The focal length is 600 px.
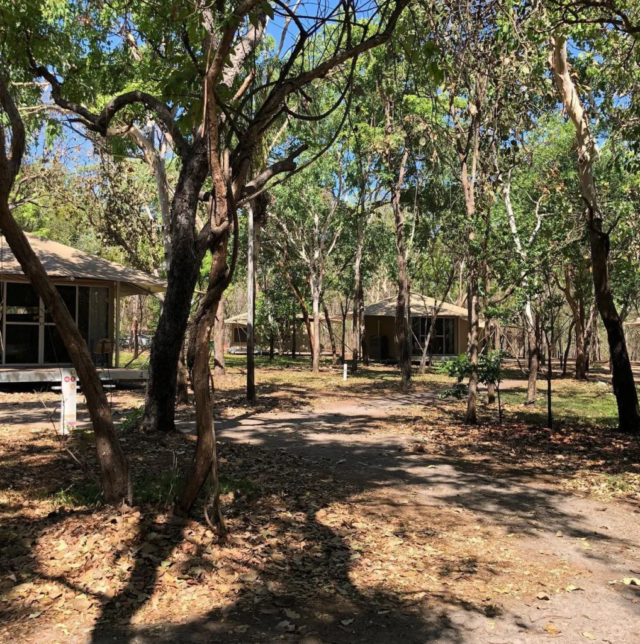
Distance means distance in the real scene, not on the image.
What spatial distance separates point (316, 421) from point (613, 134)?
7.98m

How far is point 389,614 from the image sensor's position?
11.9 ft

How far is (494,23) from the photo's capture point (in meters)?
9.41

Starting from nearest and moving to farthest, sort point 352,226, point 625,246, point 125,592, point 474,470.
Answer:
point 125,592 < point 474,470 < point 625,246 < point 352,226

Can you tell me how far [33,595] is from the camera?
3676 mm

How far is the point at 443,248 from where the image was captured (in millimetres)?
27453

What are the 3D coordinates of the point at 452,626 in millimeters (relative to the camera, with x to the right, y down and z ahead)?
(762, 1755, 3479)

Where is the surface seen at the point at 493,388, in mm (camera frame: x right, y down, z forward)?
(4346, 1677, 15094)

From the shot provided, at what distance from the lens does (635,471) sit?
7438 mm

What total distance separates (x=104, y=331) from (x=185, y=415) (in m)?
8.34

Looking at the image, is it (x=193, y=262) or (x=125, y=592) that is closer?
(x=125, y=592)

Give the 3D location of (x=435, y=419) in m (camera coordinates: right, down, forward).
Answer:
(2.29, 1.93, 11.97)

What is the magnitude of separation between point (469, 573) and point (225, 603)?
5.65 feet

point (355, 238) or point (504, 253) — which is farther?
point (355, 238)

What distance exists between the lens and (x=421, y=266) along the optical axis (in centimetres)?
2716

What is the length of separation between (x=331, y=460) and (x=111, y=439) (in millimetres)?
3803

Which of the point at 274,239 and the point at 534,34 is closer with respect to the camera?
the point at 534,34

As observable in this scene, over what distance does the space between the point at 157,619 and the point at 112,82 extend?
9790mm

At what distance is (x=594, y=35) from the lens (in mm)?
9836

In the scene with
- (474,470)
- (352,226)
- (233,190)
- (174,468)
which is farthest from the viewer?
(352,226)

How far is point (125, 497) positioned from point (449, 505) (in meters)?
3.10

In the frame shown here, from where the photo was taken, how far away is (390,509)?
19.1 ft

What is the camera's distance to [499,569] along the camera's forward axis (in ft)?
14.2
